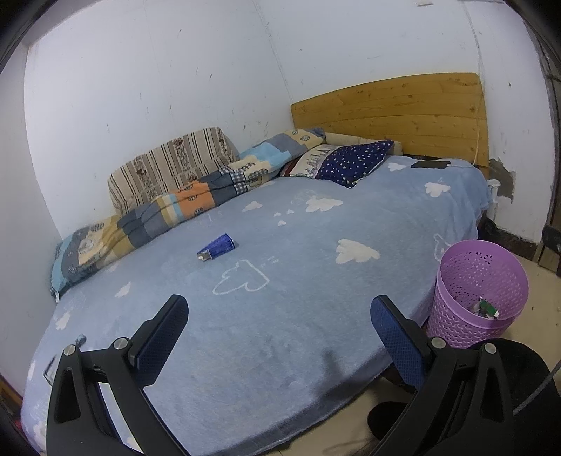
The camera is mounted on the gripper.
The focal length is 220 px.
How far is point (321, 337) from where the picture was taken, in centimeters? Approximately 28.9 centimeters.
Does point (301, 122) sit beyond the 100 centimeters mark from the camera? yes
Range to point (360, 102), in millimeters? Depth: 927 millimeters.
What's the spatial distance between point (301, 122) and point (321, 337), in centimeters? I'd say 149.1 centimeters.
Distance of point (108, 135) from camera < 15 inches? no
